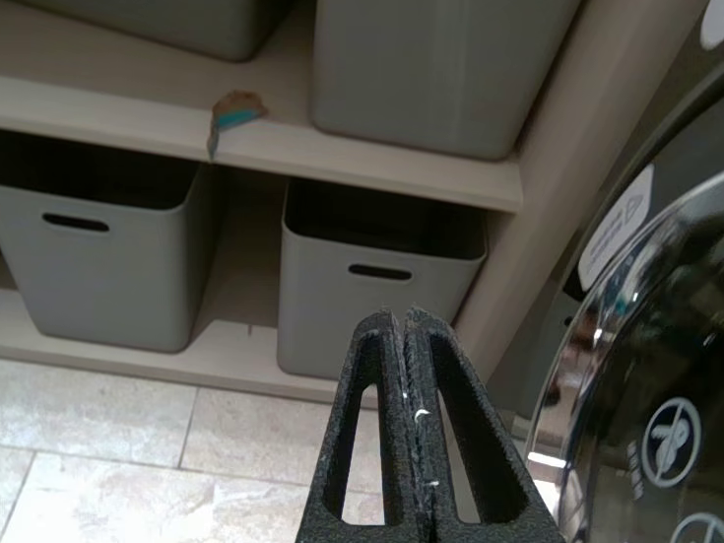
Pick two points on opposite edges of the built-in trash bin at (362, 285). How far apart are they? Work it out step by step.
Physical size: about 23.7 cm
Edge pixels: (281, 274), (462, 299)
Apparent size = sqrt((462 - 281)^2 + (299 - 274)^2) = 183 px
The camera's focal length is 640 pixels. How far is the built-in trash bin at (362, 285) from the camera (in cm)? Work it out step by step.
Depth = focal length * physical size / apparent size = 640 * 23.7 / 183 = 82.9 cm
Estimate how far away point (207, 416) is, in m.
0.99
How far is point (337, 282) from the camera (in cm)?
82.0
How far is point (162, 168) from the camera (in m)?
1.02
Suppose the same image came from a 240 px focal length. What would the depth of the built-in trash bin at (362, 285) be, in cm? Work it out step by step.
Depth = focal length * physical size / apparent size = 240 * 23.7 / 183 = 31.1 cm
